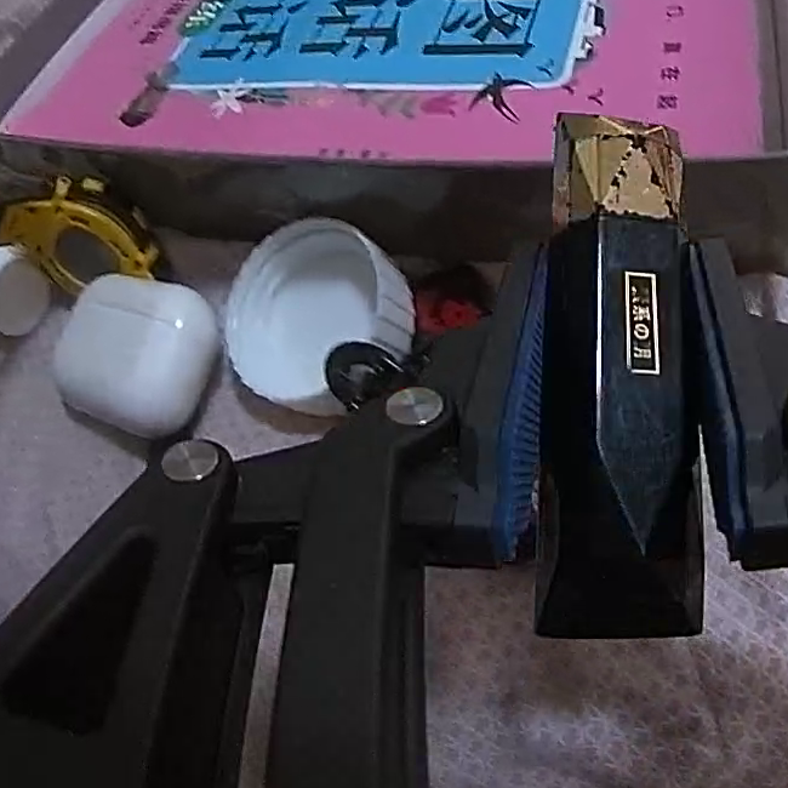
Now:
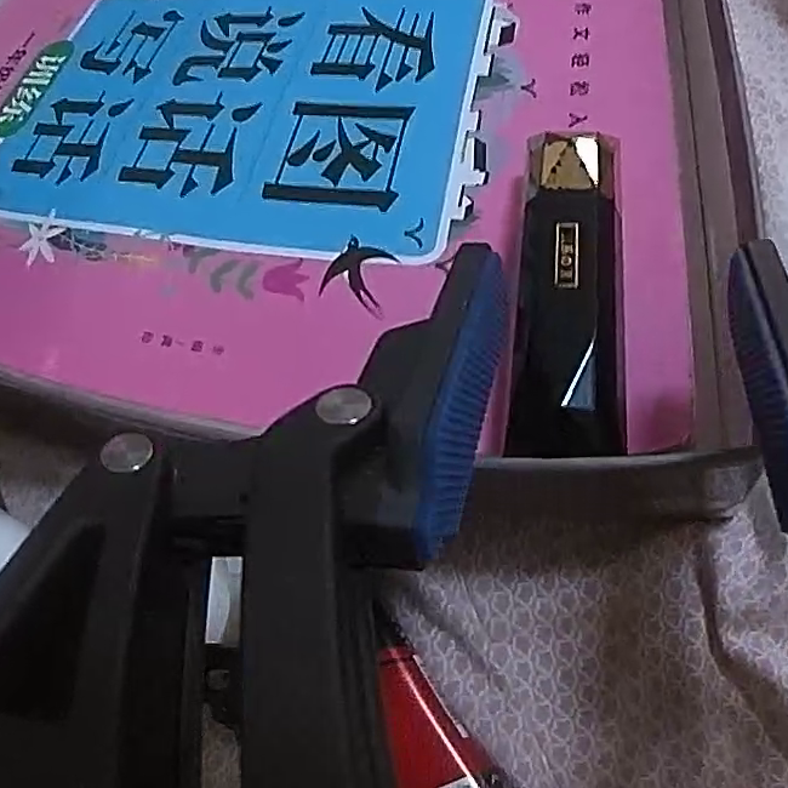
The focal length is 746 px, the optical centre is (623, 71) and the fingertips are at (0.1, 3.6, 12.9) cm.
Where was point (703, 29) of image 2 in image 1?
out of view
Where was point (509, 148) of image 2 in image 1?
[623, 11]
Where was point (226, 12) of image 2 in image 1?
out of view
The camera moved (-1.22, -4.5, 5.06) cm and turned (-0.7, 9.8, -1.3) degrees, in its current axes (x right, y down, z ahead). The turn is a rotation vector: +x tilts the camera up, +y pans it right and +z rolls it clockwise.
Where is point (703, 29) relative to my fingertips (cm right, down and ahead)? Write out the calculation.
Same point in image 1: out of view, so can't triangulate
Estimated depth ≈ 21.4 cm
Right of the camera = (x - centre x) × depth / focal length = (703 - 623) × 21.4 / 746 = 2.3 cm
Down from the camera = (y - centre y) × depth / focal length = (29 - 71) × 21.4 / 746 = -1.2 cm
From the fingertips = (right, down, depth) - fingertips = (2.3, -1.2, 21.4) - (0.1, 3.6, 12.9) = (2.2, -4.8, 8.5) cm
Between the fingers? no
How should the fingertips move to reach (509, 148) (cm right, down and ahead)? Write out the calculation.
Same point in image 1: (623, 11)
Lens distortion: small
Without the rotation = (623, 11) rotated by (0.7, -9.8, 1.3) degrees = (496, -1)
Disparity in y = -1 - 148 = -149 px
Pixels from centre = -1 - 71 = -72 px
Depth = (focal length × move down - pixels from centre × move ahead) / disparity = (746 × (-4.5) - (-72) × 5.06) / (-149) = (-3357 - (-364.32)) / (-149) = -2992.68 / (-149) = 20.1 cm
Right of the camera = (x - centre x) × depth / focal length = (509 - 623) × 20.1 / 746 = -3.1 cm
Down from the camera = (y - centre y) × depth / focal length = (148 - 71) × 20.1 / 746 = 2.1 cm
From the fingertips = (right, down, depth) - fingertips = (-3.1, 2.1, 20.1) - (0.1, 3.6, 12.9) = (-3.2, -1.5, 7.2) cm
Between the fingers? no
